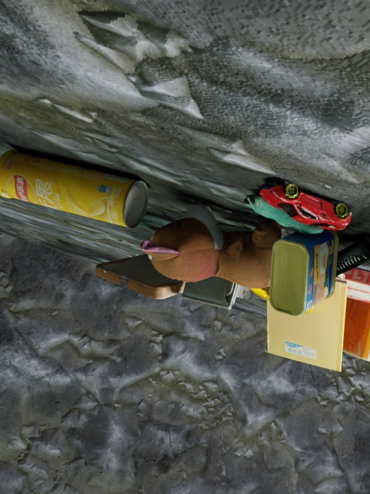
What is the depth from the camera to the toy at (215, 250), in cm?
89.7
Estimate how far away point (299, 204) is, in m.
0.684
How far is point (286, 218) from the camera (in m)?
0.746
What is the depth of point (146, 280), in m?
1.101
